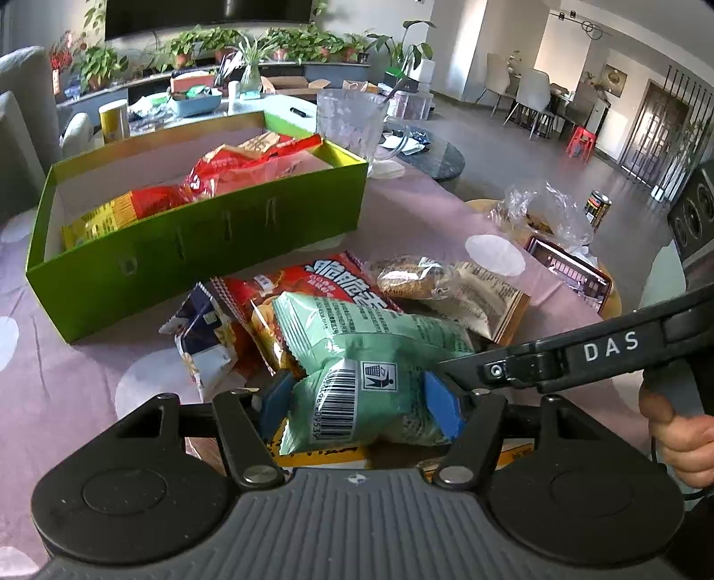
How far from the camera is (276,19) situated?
1834 mm

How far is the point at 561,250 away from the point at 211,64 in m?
2.41

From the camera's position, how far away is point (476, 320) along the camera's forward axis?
0.740 feet

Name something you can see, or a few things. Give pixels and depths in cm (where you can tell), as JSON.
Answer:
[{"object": "pink tablecloth", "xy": [67, 384]}, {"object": "blue-and-white packet", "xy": [205, 344], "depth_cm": 16.6}, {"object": "mint-green snack bag", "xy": [371, 357], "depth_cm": 14.0}, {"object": "green box", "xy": [201, 250], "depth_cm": 21.4}, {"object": "clear-wrapped cookie", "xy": [411, 277]}, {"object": "red snack packet", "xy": [330, 281], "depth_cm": 21.7}]

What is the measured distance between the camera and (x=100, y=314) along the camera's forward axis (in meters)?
0.18

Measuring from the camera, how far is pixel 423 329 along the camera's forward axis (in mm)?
161

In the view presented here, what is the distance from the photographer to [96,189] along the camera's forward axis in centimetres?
27.4

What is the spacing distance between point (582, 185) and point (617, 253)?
115.3 cm

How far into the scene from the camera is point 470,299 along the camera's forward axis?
23.4cm

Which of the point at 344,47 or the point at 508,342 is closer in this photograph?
the point at 508,342

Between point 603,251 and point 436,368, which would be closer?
point 436,368

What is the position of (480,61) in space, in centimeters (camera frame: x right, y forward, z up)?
(160.7, 330.1, 306.2)

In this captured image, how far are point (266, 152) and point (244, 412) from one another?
262mm

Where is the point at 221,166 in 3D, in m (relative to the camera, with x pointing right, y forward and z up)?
(-0.114, 0.250, 0.111)

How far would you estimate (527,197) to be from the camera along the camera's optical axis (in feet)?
1.50

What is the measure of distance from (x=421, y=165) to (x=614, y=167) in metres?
5.07

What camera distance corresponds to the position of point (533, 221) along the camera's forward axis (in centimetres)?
47.8

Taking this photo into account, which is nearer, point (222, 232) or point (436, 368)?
point (436, 368)
